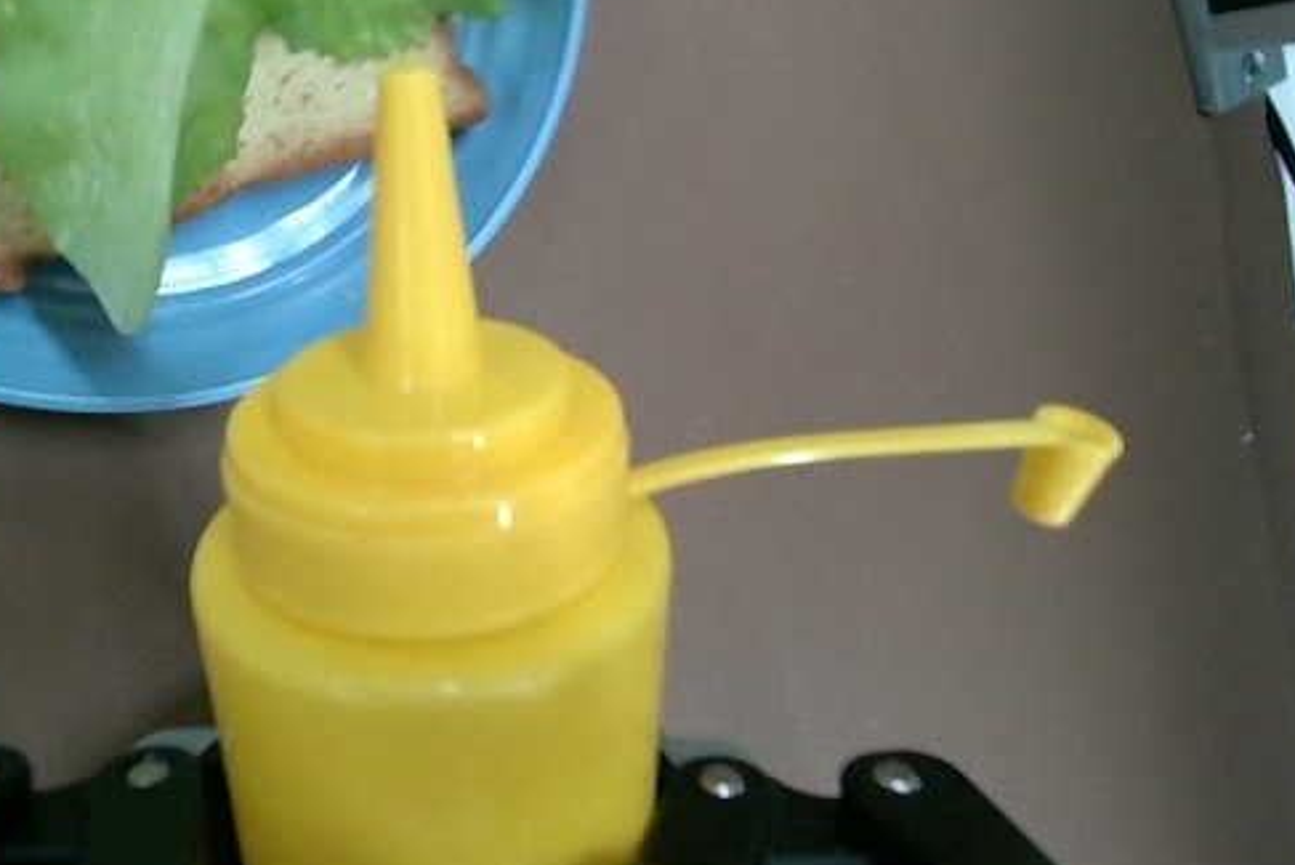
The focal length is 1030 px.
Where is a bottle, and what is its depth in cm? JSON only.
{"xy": [429, 573], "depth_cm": 8.5}
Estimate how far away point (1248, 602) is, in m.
0.413
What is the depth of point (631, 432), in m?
0.294
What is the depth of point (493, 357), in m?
0.096
